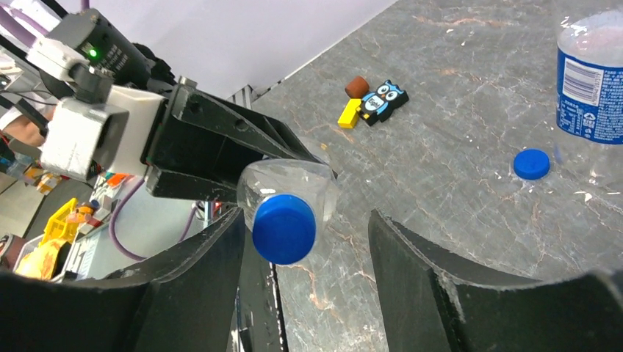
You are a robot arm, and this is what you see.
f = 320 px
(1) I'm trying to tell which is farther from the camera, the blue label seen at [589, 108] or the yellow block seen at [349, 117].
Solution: The yellow block.
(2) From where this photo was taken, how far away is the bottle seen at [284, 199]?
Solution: 0.147 m.
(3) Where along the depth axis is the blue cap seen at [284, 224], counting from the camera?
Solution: 0.142 m.
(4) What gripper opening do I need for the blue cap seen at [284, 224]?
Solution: 0.028 m.
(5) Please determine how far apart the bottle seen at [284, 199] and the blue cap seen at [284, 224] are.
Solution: 0.012 m.
